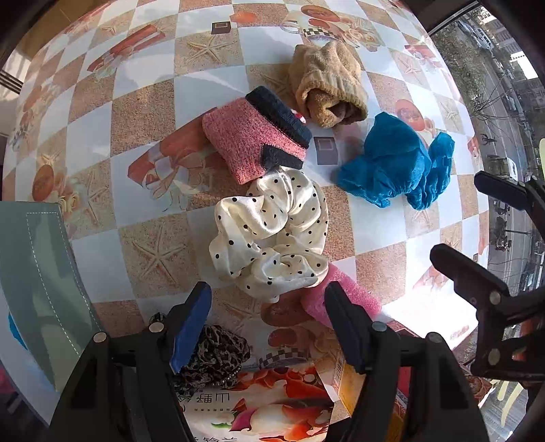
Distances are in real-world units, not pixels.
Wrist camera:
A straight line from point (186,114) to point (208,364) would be 7.9 in long.
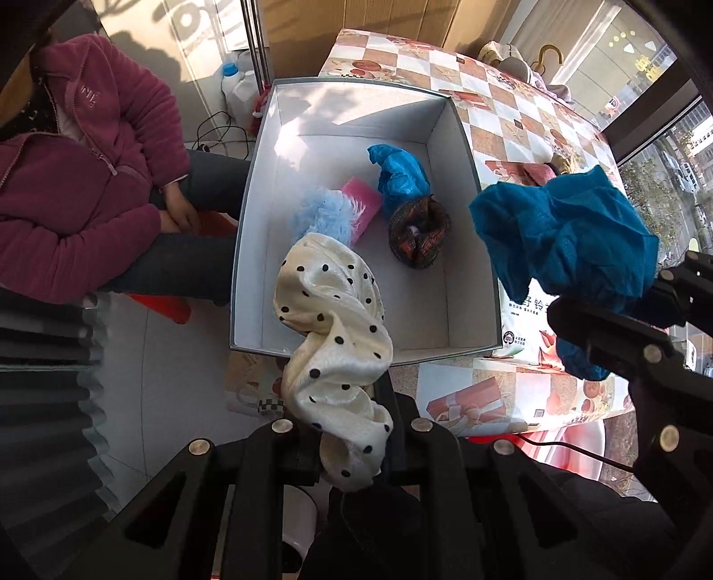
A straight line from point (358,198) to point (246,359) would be 8.1 in long.
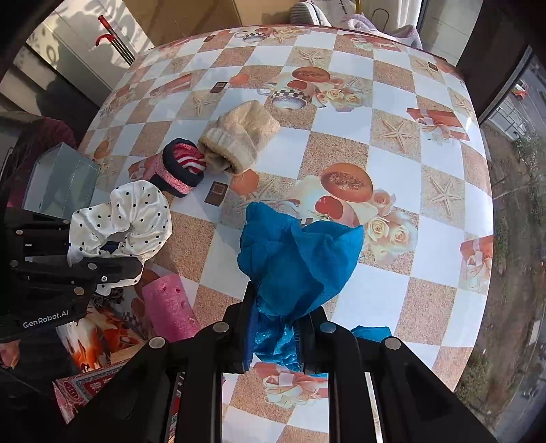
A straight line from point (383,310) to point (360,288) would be 1.3 in long.
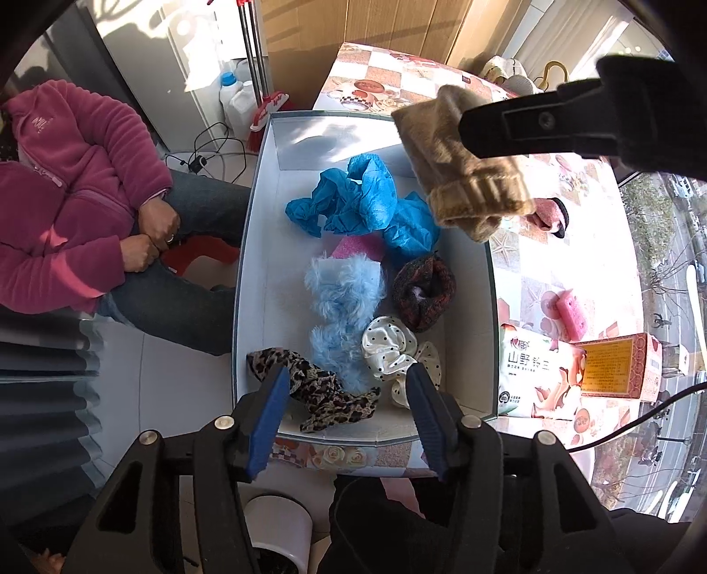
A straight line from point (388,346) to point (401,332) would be 0.8 in long.
